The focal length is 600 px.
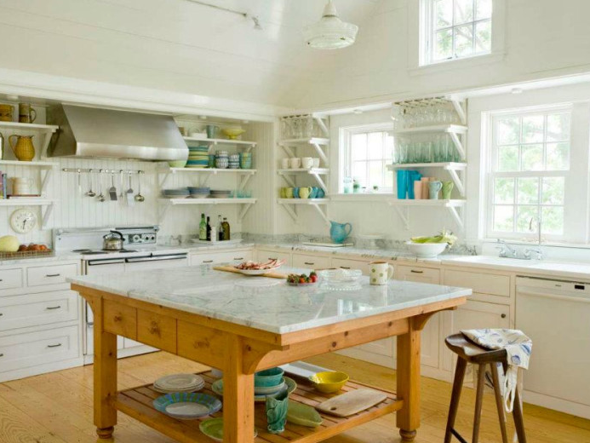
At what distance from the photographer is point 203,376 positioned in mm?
4011

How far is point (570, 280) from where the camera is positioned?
401cm

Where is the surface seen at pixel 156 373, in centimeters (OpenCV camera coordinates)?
(-114, 125, 497)

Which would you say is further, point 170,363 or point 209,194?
point 209,194

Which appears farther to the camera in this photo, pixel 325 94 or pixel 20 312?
pixel 325 94

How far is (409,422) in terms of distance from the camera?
3.61 m

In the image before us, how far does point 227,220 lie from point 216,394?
140 inches

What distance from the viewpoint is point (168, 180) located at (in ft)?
21.2

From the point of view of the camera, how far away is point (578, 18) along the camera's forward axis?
4408mm

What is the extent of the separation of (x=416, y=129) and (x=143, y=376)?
3078 millimetres

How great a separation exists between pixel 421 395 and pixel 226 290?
1.97m

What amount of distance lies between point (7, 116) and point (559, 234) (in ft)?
15.3

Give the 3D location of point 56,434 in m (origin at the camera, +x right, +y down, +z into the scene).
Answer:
(-1.48, 1.32, 3.76)

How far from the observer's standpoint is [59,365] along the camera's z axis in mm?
5076

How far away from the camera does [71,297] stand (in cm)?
514

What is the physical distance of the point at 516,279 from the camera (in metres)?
4.29

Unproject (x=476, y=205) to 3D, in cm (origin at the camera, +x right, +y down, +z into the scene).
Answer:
(156, -14, 515)

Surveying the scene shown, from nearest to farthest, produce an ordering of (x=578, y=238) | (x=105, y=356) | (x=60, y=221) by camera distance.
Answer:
(x=105, y=356) → (x=578, y=238) → (x=60, y=221)

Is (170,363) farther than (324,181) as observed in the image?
No

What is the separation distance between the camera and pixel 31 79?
16.1 feet

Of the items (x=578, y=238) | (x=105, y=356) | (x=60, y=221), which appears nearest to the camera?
(x=105, y=356)

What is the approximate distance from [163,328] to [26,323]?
7.42 ft

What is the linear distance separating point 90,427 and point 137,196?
2.82 meters
